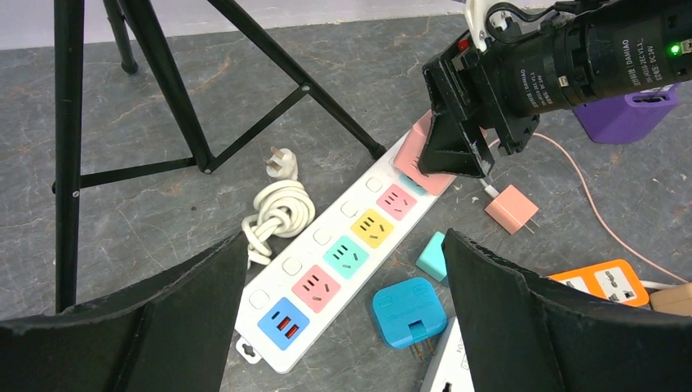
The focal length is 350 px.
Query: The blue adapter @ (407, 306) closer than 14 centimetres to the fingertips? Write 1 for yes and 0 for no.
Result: 0
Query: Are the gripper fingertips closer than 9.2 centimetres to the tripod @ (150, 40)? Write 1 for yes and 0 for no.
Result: 0
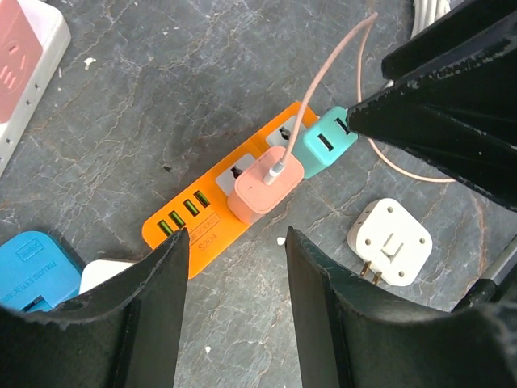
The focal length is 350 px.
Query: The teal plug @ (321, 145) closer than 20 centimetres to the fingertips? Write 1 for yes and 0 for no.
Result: 1
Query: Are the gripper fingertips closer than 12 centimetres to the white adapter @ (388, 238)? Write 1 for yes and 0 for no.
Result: 0
